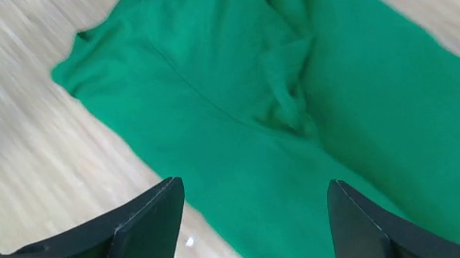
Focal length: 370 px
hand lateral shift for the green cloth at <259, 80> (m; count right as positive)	0.002
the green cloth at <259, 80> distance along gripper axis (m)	0.143
